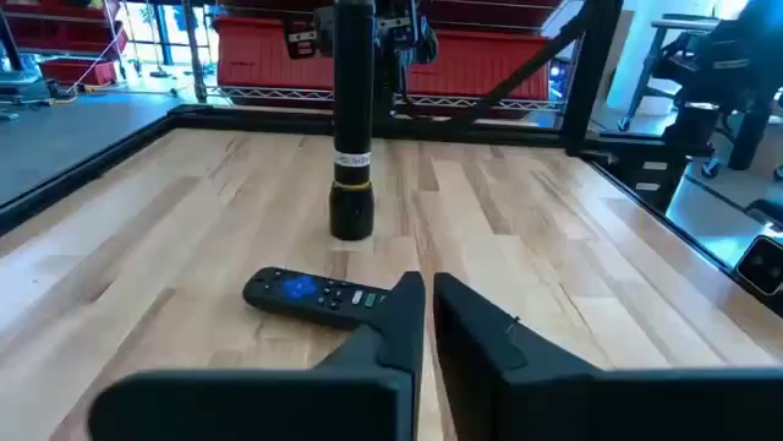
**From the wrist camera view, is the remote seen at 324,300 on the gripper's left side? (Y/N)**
Y

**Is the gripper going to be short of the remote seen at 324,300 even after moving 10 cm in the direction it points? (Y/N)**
Y

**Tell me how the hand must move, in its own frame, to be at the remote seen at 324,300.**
left 6.7 cm, then down 11.3 cm, then forward 18.4 cm

